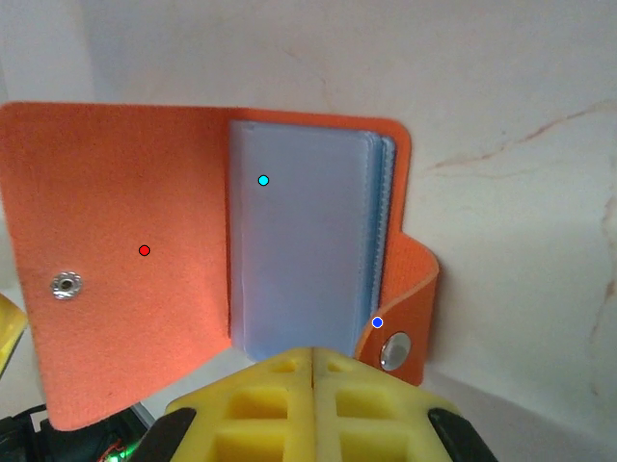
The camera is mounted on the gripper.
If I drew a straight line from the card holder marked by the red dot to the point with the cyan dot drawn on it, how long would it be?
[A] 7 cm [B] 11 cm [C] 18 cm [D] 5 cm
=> D
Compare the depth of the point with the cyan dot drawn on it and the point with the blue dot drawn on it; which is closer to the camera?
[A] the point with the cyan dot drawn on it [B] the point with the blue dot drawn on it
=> B
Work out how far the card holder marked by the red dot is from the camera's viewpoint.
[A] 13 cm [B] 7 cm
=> A
